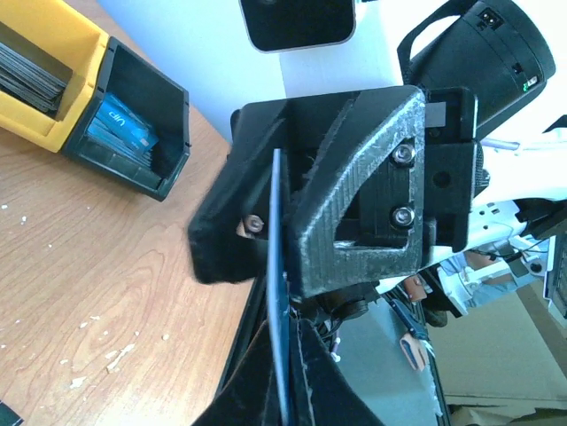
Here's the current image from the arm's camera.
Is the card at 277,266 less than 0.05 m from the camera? no
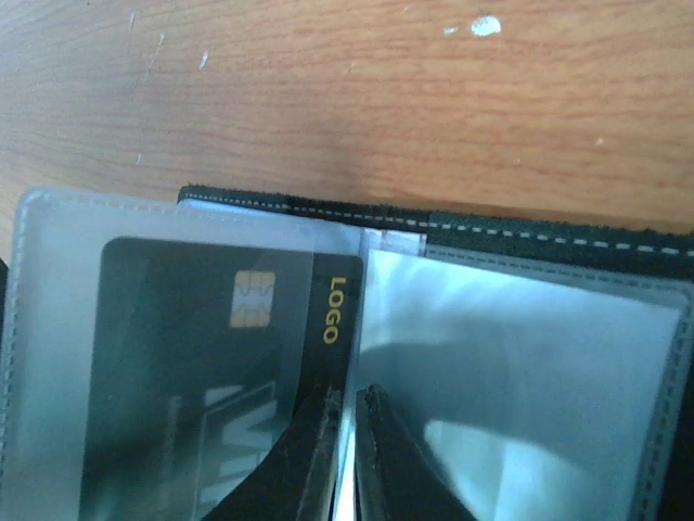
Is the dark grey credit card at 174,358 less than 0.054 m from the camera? no
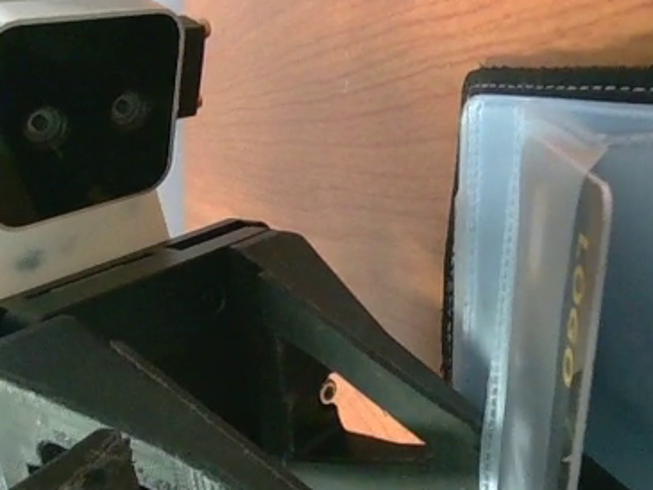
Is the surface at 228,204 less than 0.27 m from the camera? no
